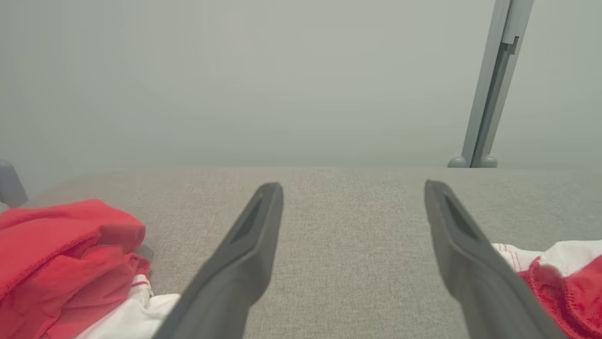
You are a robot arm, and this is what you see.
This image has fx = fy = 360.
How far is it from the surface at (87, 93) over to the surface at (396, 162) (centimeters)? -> 62 cm
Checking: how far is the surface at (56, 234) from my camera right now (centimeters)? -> 25 cm
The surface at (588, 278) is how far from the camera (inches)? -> 9 in
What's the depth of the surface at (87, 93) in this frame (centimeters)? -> 72 cm
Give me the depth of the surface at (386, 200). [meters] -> 0.39 m
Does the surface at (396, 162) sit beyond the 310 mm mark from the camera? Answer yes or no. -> yes
